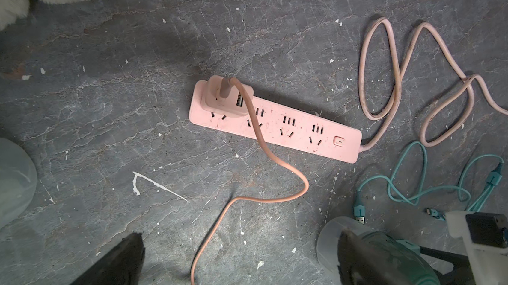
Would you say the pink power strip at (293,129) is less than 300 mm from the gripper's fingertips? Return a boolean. true
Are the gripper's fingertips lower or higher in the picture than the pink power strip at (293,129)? lower
